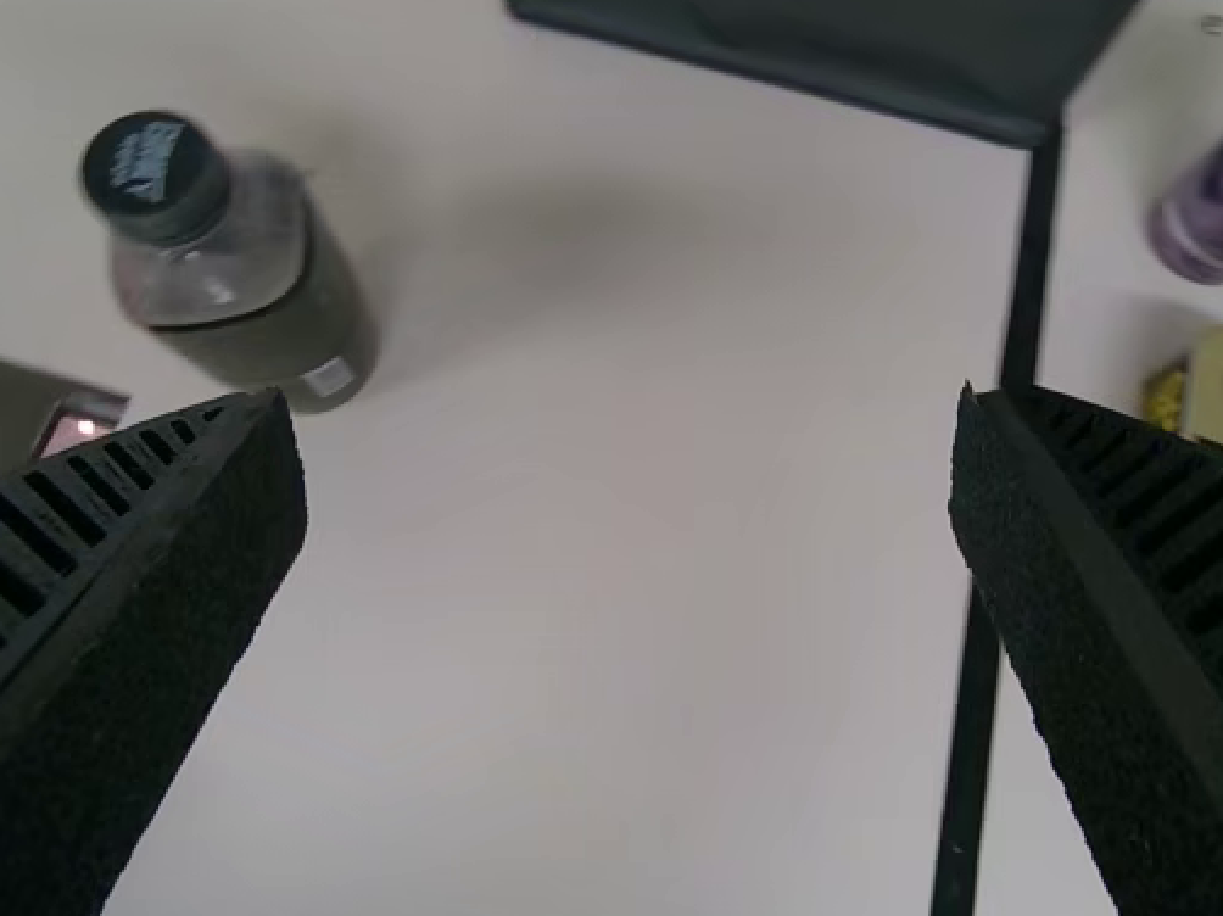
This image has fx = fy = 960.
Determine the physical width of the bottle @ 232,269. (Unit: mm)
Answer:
about 69 millimeters
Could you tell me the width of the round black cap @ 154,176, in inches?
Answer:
about 1.4 inches
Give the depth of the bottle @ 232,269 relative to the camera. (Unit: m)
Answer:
about 0.308 meters
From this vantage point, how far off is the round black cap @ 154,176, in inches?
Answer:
about 11.0 inches
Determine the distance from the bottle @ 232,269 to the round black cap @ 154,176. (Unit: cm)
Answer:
about 3.9 centimeters
